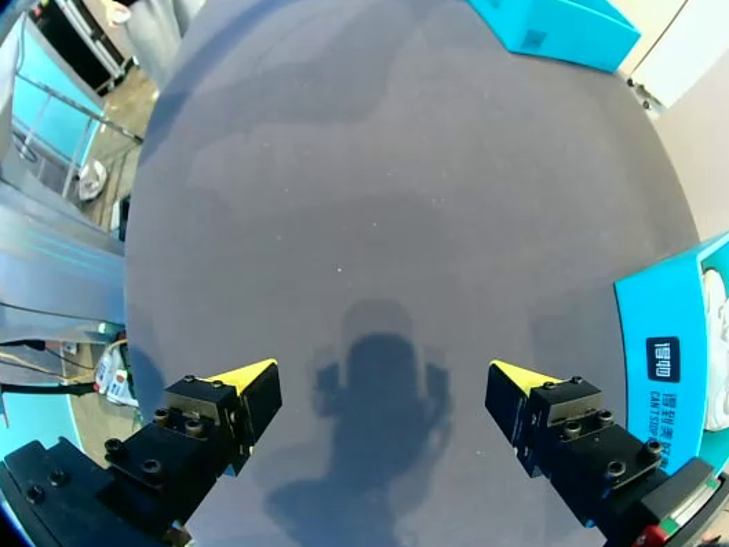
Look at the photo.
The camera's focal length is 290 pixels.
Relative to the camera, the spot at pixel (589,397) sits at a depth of 59 mm.
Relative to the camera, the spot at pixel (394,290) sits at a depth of 286 mm.
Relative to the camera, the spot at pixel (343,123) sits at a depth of 325 mm.
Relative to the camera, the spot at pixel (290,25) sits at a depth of 378 mm.
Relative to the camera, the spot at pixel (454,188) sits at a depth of 302 mm.
